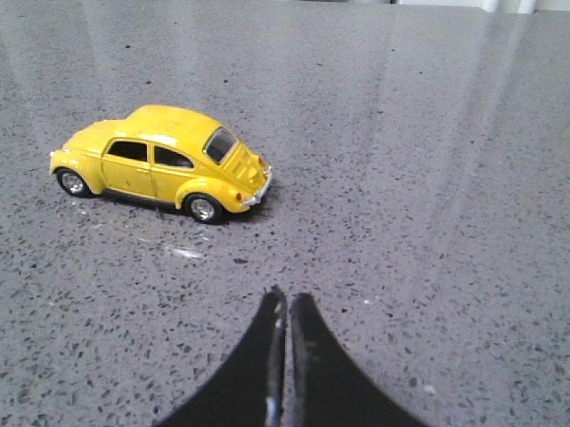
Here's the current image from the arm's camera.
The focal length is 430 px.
How wide does the yellow beetle at 171,155 measure? A rough figure will do.
5 centimeters

The yellow beetle at 171,155 — how long is it? A rough figure will do.
10 centimeters

Report the depth value at the yellow beetle at 171,155. A rough figure will do.
20 centimeters

